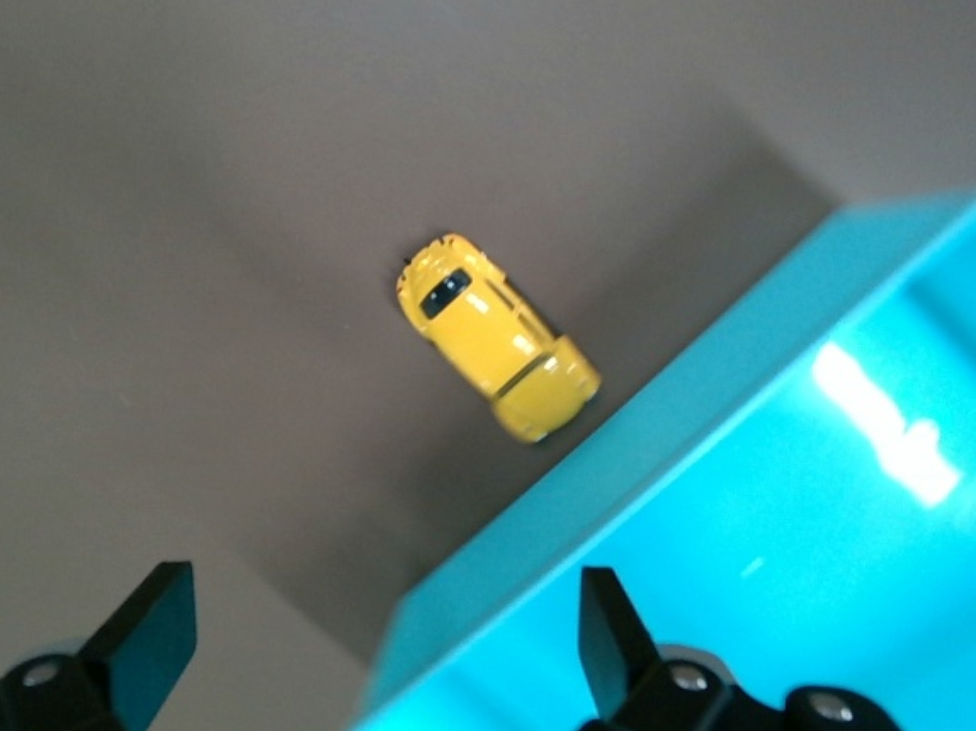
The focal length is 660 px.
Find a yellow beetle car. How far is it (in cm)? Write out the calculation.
Location: (536, 379)
Opposite edges: (419, 253), (570, 419)
Apparent size = √((570 − 419)² + (419 − 253)²) = 224 px
Real size ≈ 10.5 cm
Depth = focal length × real size ÷ apparent size = 660 × 10.5 ÷ 224 = 30.9 cm
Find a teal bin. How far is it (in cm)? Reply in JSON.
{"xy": [777, 498], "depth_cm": 32.9}
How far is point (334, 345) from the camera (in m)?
0.329
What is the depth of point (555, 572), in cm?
23.7
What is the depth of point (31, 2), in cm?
30.2
